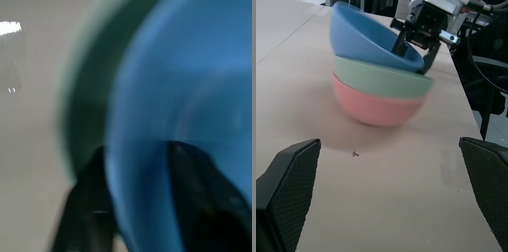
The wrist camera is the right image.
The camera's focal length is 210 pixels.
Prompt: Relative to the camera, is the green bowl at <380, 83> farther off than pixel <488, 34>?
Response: no

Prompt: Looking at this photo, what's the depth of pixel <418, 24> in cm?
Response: 28.5 cm.

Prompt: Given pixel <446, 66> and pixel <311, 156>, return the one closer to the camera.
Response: Should be pixel <311, 156>.

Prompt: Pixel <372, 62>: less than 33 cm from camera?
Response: yes

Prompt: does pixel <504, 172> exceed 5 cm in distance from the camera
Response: yes

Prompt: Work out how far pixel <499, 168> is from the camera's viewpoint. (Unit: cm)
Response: Depth: 7.3 cm.

